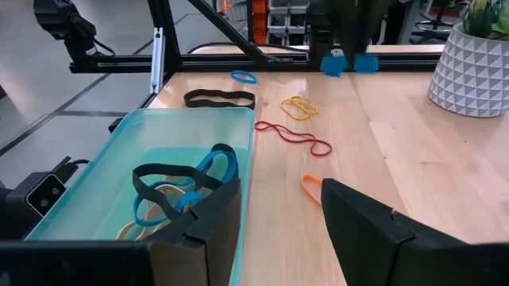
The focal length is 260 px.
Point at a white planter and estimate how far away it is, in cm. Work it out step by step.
Position in the image: (469, 86)
Edge pixels: (462, 114), (489, 39)
Apparent size = √((489 − 462)² + (114 − 39)²) = 80 px
Physical size ≈ 12.1 cm
Distance = focal length × physical size / apparent size = 260 × 12.1 / 80 = 39.3 cm
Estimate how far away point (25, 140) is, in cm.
182.1
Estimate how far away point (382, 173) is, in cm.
34.8
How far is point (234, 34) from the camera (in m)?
0.58
